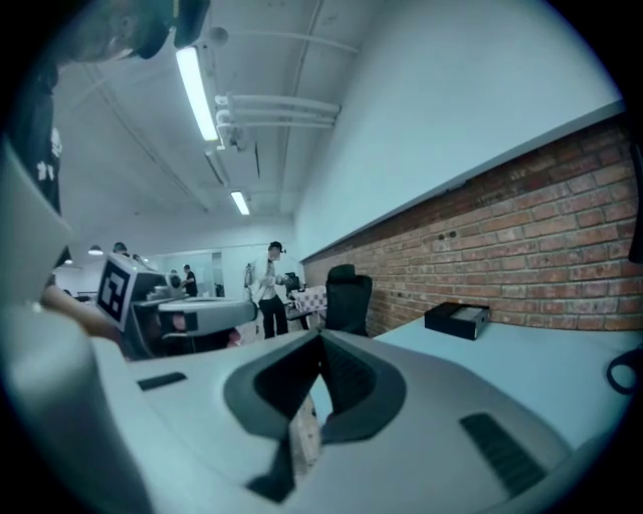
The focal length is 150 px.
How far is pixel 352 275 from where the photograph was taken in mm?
1194

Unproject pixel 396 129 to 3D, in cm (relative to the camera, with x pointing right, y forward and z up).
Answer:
(44.0, 67.2, 75.1)

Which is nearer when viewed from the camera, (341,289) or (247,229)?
(341,289)

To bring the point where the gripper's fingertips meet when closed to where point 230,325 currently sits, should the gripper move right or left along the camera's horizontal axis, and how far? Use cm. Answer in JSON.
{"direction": "left", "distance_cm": 9.2}

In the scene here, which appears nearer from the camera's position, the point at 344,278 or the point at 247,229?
the point at 344,278

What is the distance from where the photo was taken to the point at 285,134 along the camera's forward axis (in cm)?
174.5

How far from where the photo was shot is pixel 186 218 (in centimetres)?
365.0

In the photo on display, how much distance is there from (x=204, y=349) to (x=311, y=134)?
246.2cm

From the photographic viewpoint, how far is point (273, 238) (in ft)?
13.818

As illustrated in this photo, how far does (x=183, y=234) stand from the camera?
11.871ft

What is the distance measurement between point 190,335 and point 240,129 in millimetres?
2545

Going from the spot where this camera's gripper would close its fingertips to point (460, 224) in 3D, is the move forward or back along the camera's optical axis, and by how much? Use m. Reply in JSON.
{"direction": "forward", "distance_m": 0.463}

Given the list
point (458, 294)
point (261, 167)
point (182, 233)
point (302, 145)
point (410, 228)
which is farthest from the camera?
point (182, 233)

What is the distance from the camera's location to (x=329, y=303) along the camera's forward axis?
138.0cm

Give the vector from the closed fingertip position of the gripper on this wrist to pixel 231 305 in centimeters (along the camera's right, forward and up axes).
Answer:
(-9.1, 3.8, -0.1)

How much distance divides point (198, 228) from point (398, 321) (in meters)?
5.252

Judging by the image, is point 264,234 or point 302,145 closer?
point 302,145

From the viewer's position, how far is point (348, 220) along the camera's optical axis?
1.388 metres

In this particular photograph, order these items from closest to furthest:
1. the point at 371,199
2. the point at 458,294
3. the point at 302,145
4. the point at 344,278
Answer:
the point at 458,294, the point at 371,199, the point at 344,278, the point at 302,145

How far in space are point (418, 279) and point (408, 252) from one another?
0.190 meters

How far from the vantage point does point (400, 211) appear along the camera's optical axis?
868 mm

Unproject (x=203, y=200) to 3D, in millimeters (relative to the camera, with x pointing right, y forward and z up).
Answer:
(-3065, 3169, 1454)

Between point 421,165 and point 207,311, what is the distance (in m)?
0.924

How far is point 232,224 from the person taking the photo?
156.85 inches

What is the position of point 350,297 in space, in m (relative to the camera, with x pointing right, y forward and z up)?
(0.239, 1.220, -0.349)

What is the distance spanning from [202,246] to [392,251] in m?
4.880

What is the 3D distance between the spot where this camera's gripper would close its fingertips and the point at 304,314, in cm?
121.8
